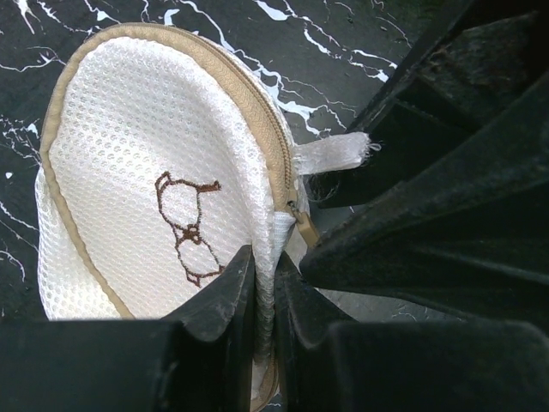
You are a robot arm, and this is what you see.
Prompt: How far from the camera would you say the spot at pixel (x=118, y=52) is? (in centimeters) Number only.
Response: 14.2

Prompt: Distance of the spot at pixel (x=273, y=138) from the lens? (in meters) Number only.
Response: 0.116

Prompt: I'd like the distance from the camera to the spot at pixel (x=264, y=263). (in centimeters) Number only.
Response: 11.4

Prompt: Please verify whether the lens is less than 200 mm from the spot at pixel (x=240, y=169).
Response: Yes.

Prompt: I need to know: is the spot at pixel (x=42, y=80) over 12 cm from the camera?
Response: Yes.

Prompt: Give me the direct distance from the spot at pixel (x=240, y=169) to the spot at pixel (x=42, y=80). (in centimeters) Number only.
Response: 23.0

